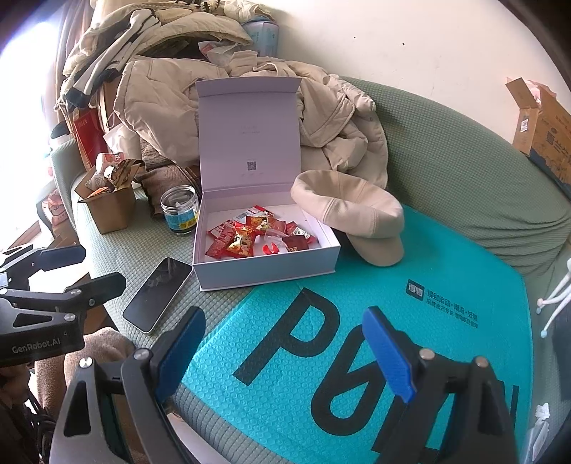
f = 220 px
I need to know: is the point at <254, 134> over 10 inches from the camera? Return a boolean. True
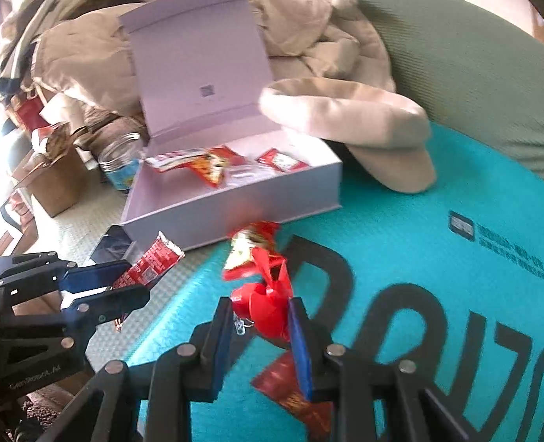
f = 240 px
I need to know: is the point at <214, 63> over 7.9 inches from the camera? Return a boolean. True
